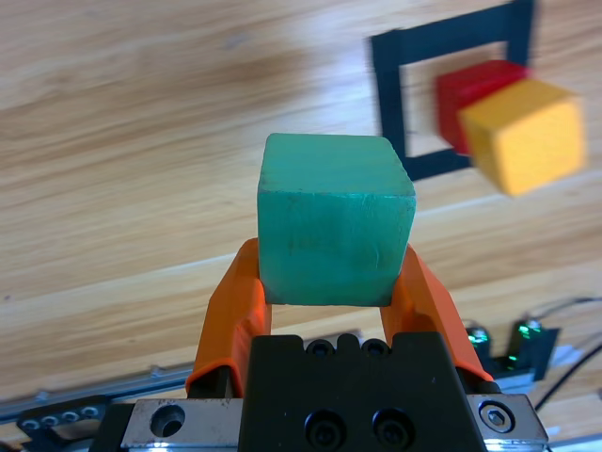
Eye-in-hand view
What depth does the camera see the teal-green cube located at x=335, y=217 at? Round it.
0.10 m
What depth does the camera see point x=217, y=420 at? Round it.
0.07 m
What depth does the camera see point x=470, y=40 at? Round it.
0.22 m
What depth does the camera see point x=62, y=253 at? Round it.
0.28 m
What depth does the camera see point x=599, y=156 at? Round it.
0.27 m
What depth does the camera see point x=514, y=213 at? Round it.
0.29 m
